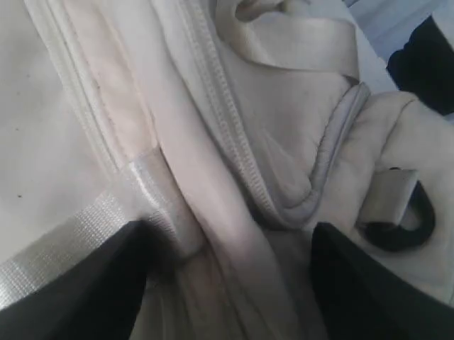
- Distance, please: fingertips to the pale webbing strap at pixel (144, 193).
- Roughly 3.5 cm.
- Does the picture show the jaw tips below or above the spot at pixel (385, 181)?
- Below.
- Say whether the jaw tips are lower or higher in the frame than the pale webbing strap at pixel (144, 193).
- Lower.
